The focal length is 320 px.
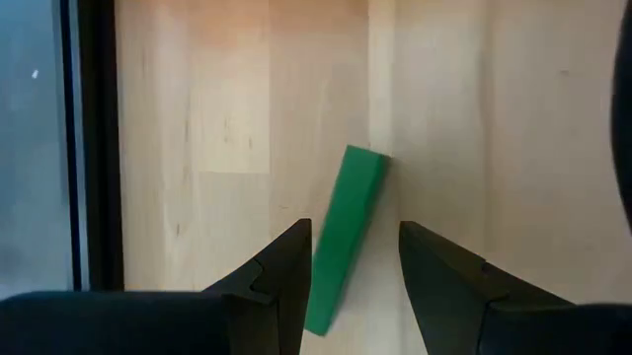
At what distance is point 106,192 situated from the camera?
0.181 meters

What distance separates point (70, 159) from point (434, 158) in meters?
0.191

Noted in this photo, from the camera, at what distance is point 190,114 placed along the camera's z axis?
0.170 meters

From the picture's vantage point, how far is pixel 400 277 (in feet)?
0.449

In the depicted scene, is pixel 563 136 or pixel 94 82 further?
pixel 94 82

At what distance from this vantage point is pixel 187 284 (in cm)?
17.6

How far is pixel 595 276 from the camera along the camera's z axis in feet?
0.373

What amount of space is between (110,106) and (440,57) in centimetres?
17.8

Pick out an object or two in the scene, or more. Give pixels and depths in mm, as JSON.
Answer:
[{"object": "green bar", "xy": [345, 240], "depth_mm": 120}]

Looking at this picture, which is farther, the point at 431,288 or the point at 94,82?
the point at 94,82

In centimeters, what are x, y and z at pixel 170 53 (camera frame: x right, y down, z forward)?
(-8.1, -6.9, 17.2)

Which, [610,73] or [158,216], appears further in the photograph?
[158,216]

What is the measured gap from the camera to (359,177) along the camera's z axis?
11.7 cm

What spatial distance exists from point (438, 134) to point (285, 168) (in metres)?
0.069

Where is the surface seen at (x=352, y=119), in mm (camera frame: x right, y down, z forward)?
(15, -27, 141)

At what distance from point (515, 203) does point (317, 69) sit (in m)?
0.099

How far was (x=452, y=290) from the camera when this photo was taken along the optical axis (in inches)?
2.73

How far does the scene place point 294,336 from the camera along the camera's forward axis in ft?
0.256
